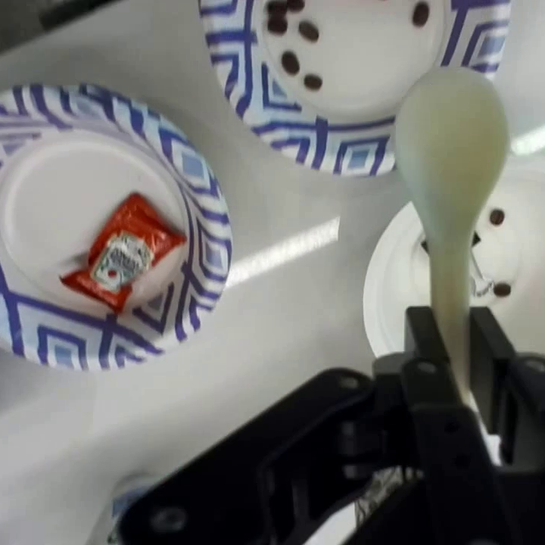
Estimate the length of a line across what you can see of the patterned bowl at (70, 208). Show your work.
True size ≈ 14.9 cm
Edge pixels: (68, 87), (73, 369)
Size in the image = √((73 - 68)² + (369 - 87)²) = 282 px
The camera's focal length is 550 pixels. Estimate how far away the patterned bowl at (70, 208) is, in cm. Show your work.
Depth = focal length × true size / size in the image = 550 × 14.9 / 282 = 29.1 cm
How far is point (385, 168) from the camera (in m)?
0.300
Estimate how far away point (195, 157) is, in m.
0.272
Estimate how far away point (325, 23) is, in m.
0.296
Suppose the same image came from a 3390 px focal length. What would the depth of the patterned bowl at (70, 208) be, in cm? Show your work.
Depth = focal length × true size / size in the image = 3390 × 14.9 / 282 = 179.1 cm
